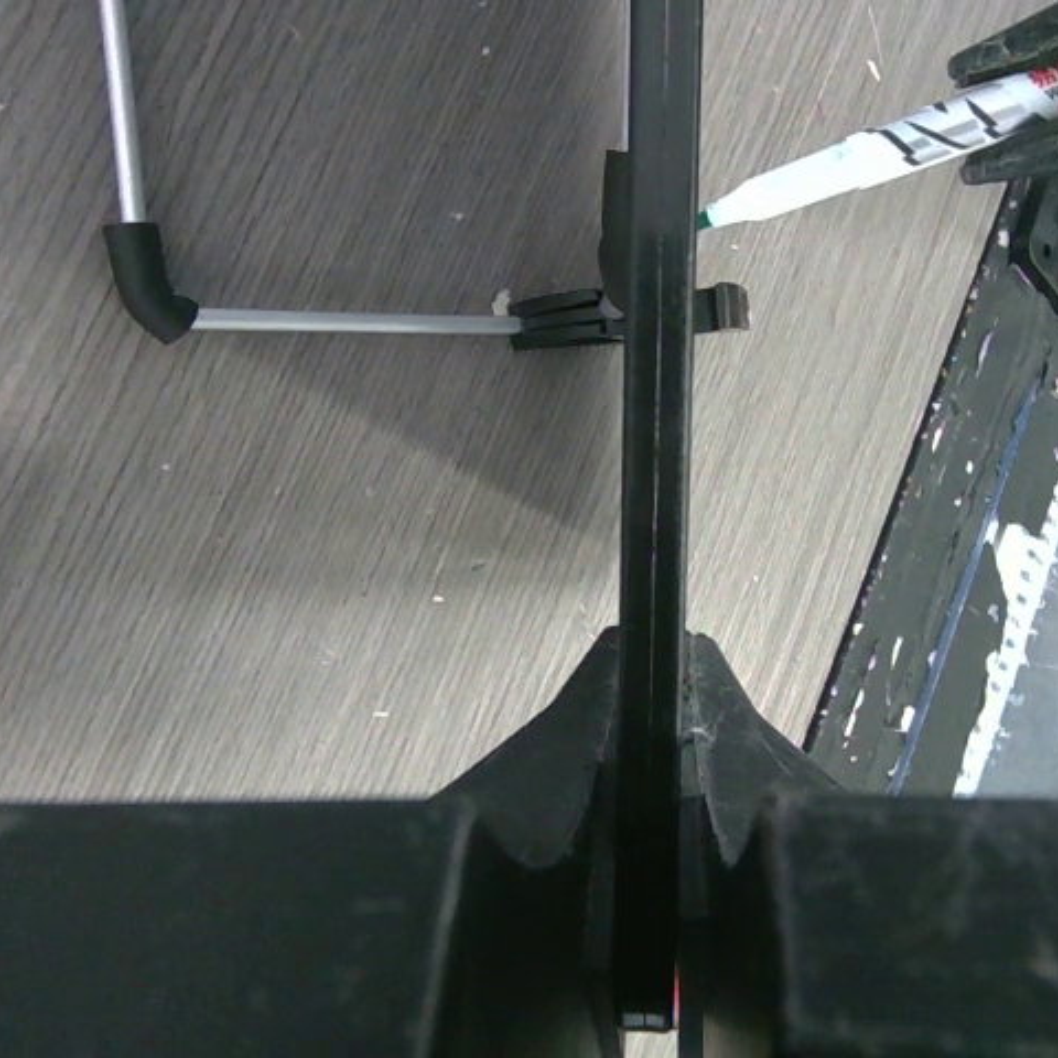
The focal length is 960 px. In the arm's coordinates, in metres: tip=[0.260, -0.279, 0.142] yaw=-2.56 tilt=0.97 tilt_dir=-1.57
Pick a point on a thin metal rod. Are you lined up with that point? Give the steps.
Thin metal rod: at (124, 115)
Spot straight below the gripper: (350, 562)
Error right in the image ≈ -0.048 m
Error up in the image ≈ 0.101 m
Image right, in the arm's axes = (cos(yaw), sin(yaw)) = (cos(-2.56), sin(-2.56)) = (-0.836, -0.549)
Image up, in the arm's axes = (-sin(yaw), cos(yaw)) = (0.549, -0.836)
Move = error right × image right + error up × image up = -0.048 × (-0.836, -0.549) + 0.101 × (0.549, -0.836) = (0.096, -0.058) m
Target = tip + move = (0.260, -0.279) + (0.096, -0.058) = (0.356, -0.337) m
Distance to move = √(0.096² + (-0.058)²) = 0.112 m
Lined up (within 0.02 m)? 0.112 ≥ 0.02, so no
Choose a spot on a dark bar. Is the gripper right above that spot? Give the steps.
Dark bar: at (655, 583)
Spot straight below the gripper: (350, 562)
Error right in the image ≈ -0.039 m (measured parallel to the ground, though from here the point appears right of the landing spot)
Error up in the image ≈ 0.021 m (measured parallel to the ground, though from here the point appears below the landing spot)
Image right, in the arm's axes = (cos(yaw), sin(yaw)) = (cos(-2.56), sin(-2.56)) = (-0.836, -0.549)
Image up, in the arm's axes = (-sin(yaw), cos(yaw)) = (0.549, -0.836)
Move = error right × image right + error up × image up = -0.039 × (-0.836, -0.549) + 0.021 × (0.549, -0.836) = (0.044, 0.004) m
Target = tip + move = (0.260, -0.279) + (0.044, 0.004) = (0.304, -0.275) m
Distance to move = √(0.044² + 0.004²) = 0.044 m
Lined up (within 0.02 m)? 0.044 ≥ 0.02, so no
